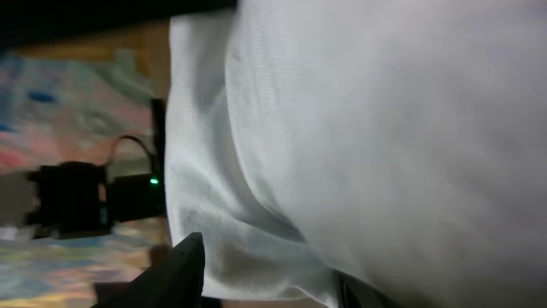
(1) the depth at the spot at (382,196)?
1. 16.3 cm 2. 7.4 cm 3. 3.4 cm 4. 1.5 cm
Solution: 2. 7.4 cm
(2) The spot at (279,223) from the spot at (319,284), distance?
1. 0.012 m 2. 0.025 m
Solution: 2. 0.025 m
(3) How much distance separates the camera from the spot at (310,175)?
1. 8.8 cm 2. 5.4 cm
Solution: 1. 8.8 cm
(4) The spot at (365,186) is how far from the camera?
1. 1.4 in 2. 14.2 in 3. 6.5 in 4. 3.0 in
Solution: 4. 3.0 in
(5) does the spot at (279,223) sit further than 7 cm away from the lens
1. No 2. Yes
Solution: 2. Yes
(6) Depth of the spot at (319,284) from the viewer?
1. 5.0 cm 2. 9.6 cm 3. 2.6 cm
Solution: 2. 9.6 cm
